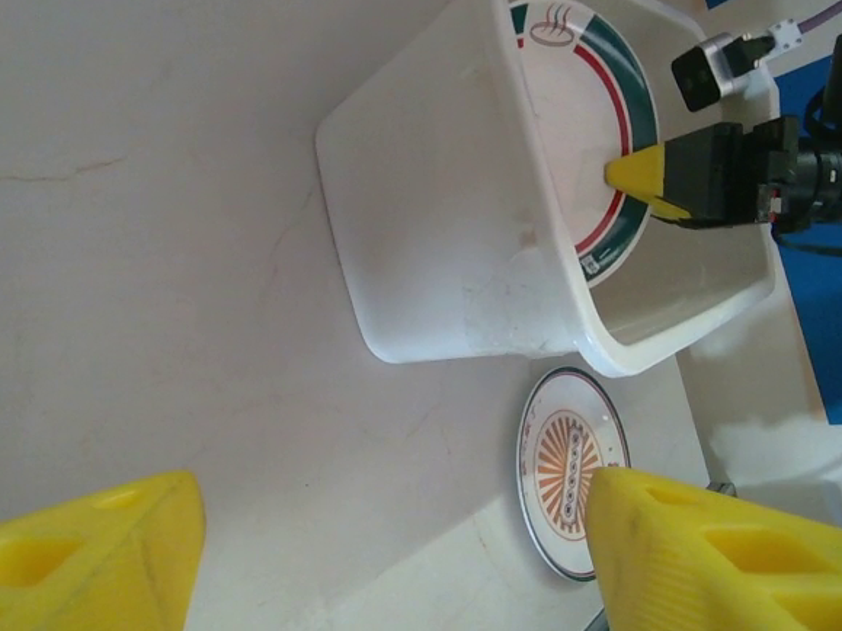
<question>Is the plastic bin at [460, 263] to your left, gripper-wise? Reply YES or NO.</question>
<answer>NO</answer>
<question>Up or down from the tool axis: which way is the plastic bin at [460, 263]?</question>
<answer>down</answer>
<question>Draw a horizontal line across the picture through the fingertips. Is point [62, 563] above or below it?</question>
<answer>below</answer>
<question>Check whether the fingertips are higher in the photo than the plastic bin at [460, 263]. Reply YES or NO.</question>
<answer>NO</answer>
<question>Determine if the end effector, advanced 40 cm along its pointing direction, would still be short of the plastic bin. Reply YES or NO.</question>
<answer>NO</answer>
